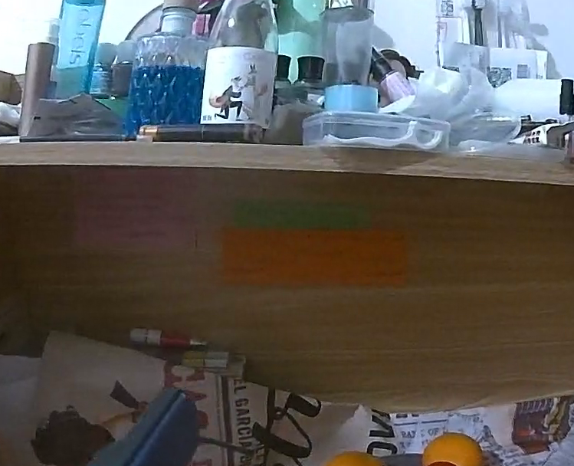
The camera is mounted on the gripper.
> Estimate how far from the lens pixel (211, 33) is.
Approximately 0.319 m.
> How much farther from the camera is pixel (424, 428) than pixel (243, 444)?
Approximately 0.115 m.
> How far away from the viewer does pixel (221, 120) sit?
Approximately 0.307 m.
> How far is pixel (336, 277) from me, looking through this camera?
Approximately 0.515 m.
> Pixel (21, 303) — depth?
Approximately 0.500 m.
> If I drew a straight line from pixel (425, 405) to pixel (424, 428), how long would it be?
Approximately 0.029 m.
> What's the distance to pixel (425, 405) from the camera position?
Approximately 0.537 m.
